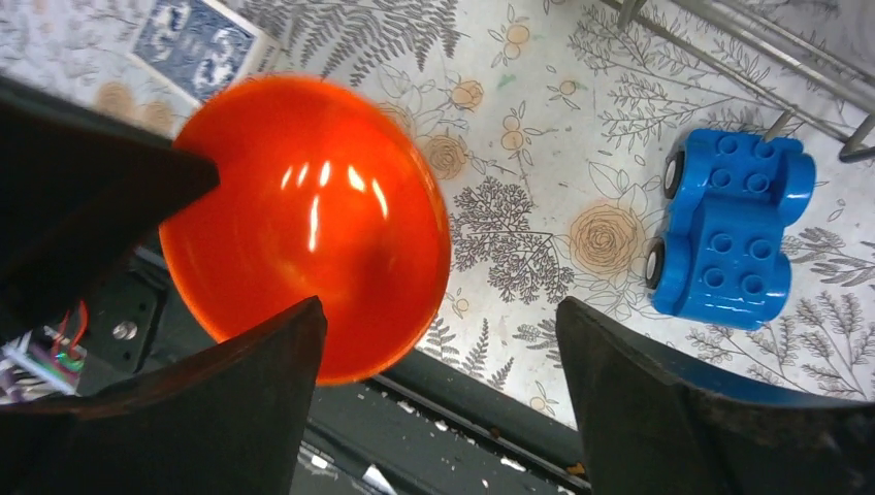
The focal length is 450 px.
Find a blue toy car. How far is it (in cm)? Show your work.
Location: (739, 179)
Endpoints: (710, 322), (748, 134)
Size in pixels = sqrt((748 - 710)**2 + (322 - 134)**2) = 192 px
Real size ~ 9.3 cm
Distance = focal length * real size / size in pixels = 450 * 9.3 / 192 = 21.8 cm
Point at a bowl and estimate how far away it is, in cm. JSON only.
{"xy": [320, 219], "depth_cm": 18.9}
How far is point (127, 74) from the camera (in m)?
0.323
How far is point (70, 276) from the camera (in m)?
0.132
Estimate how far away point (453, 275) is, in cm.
27.3
